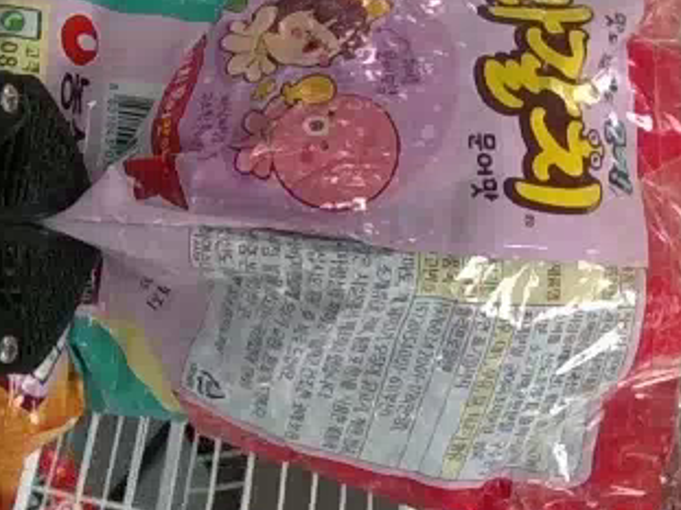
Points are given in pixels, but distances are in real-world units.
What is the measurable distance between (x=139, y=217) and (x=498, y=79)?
0.251 feet

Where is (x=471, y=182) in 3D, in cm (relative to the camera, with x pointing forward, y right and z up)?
(16.7, 2.6, 1.4)

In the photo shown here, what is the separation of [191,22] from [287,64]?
0.04 meters

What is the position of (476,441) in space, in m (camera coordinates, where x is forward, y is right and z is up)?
(0.183, 0.029, -0.039)

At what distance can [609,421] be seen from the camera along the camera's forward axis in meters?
0.19

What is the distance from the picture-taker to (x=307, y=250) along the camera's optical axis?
162 mm

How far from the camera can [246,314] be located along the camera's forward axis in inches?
6.78

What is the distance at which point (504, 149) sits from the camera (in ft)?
0.56

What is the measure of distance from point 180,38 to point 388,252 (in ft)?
0.26

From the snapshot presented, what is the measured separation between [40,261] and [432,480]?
0.305 ft

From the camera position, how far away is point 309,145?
16.7 centimetres

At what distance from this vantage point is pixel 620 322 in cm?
17.9

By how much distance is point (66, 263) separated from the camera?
16.5 centimetres

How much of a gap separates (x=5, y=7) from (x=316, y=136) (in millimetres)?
77

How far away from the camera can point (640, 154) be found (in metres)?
0.18

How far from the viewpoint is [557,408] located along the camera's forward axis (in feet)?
0.60

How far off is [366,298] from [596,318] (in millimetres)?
49

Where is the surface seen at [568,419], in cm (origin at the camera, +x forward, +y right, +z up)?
(18.5, 4.9, -3.5)
